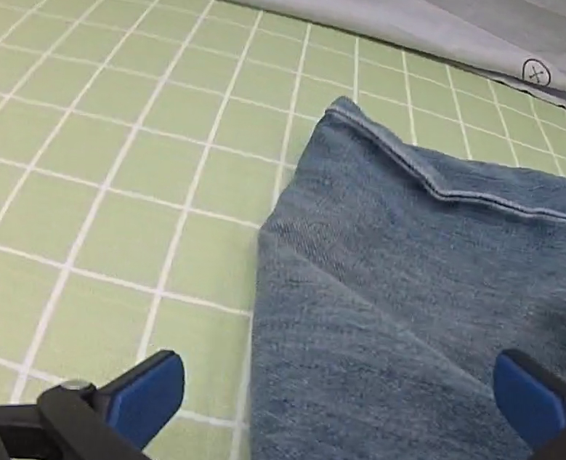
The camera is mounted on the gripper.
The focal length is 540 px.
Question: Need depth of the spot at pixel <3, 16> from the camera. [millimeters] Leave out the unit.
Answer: 321

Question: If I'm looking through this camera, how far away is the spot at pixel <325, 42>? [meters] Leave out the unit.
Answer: 0.390

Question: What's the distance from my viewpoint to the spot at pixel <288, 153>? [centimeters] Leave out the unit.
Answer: 28.9

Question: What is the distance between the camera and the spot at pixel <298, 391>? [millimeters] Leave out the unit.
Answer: 161

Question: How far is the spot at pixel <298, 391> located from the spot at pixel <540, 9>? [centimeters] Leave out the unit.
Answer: 39.8

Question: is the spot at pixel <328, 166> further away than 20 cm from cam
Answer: yes

